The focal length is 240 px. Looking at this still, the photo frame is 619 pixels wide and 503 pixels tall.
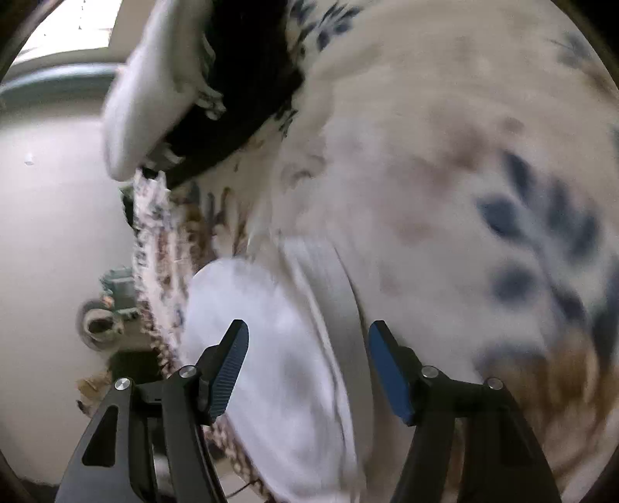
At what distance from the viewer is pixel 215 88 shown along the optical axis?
0.190m

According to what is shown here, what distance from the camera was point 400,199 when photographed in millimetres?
125

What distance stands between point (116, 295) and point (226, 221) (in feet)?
5.934

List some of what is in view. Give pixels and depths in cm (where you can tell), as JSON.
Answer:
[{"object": "white garment", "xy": [270, 348]}, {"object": "floral blanket", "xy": [445, 175], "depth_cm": 10.4}]

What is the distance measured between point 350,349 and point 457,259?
85 millimetres

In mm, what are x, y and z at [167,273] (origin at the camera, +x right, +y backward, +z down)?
(-318, -485, 20)

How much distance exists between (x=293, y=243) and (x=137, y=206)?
895 mm

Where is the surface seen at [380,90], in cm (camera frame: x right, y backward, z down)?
(4.9, -11.9, -11.3)

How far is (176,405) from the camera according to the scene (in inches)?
2.19

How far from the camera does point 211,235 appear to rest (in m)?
0.301

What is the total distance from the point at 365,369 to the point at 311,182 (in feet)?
0.448

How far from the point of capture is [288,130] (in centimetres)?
18.0

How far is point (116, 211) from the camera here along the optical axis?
1679mm

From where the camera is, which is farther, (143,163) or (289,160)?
(143,163)

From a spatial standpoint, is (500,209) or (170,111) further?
(170,111)

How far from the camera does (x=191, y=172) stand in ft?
1.063

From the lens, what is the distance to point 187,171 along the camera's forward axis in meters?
0.324

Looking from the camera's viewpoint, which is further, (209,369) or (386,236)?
(386,236)
